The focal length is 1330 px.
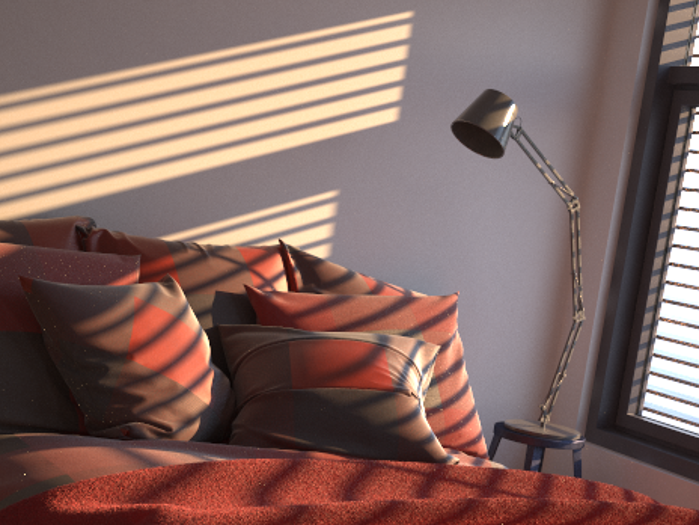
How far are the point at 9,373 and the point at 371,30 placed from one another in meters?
1.89

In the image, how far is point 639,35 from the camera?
16.5ft

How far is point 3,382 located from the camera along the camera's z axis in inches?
135

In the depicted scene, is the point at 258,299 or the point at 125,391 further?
the point at 258,299

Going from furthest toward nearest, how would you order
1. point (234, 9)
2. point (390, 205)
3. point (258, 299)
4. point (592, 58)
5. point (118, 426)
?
point (592, 58) > point (390, 205) > point (234, 9) > point (258, 299) > point (118, 426)

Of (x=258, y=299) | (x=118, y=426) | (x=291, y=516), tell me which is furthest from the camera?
(x=258, y=299)

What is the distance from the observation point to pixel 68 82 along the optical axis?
4.21 metres

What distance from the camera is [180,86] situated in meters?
4.38

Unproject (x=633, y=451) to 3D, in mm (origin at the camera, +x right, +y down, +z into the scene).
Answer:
(1057, 699, 4873)

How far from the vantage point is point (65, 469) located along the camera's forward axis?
118 inches

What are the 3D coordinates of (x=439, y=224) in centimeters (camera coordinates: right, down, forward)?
(33, -14, 492)

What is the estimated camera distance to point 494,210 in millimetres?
5029

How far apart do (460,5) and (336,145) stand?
690 mm

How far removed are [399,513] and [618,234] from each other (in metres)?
2.76

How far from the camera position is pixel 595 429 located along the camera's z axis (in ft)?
16.7

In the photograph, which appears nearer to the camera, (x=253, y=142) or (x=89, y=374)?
(x=89, y=374)

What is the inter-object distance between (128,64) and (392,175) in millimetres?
1016

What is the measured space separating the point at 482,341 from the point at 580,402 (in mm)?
453

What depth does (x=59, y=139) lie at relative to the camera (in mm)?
4218

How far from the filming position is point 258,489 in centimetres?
276

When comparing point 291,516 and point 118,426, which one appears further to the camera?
point 118,426

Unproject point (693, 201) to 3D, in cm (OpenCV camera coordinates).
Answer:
(128, -23, 493)

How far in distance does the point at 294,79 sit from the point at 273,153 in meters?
0.25
